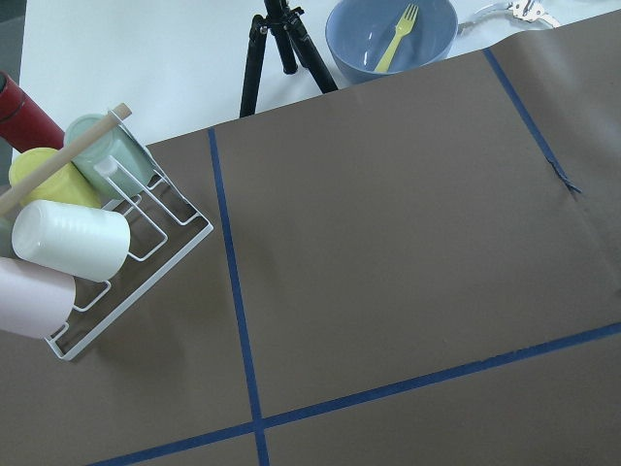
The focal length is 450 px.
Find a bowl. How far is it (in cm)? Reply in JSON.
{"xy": [359, 24], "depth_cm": 73.4}
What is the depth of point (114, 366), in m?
0.508
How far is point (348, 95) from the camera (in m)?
0.623
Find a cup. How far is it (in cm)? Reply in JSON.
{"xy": [76, 240], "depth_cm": 42.5}
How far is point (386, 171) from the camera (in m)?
0.565
